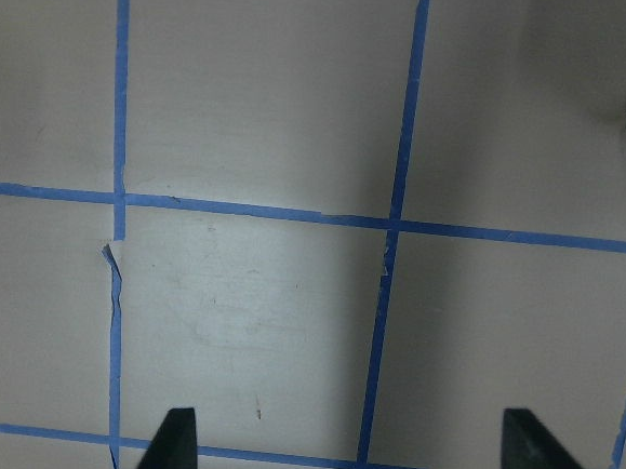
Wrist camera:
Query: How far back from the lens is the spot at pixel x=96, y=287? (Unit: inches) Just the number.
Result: 17.8
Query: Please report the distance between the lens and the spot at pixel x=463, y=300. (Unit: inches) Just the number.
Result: 17.7
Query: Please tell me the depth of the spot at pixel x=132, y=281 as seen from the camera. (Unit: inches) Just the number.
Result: 17.8
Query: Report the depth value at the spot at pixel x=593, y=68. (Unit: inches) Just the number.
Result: 16.2
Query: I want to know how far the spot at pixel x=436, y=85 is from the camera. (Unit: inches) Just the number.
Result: 16.4
